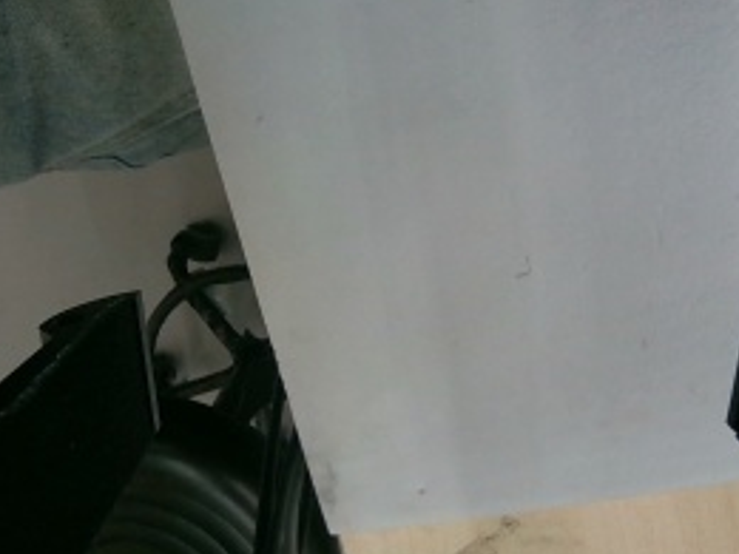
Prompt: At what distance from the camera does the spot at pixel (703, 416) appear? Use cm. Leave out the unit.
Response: 23.6

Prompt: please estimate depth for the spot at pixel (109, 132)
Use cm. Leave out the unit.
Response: 33.7

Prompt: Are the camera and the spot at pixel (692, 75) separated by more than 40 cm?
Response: no

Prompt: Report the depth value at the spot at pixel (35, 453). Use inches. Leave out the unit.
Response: 2.8

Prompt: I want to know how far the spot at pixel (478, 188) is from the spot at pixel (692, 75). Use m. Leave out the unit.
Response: 0.078

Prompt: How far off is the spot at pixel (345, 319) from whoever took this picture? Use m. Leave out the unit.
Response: 0.237

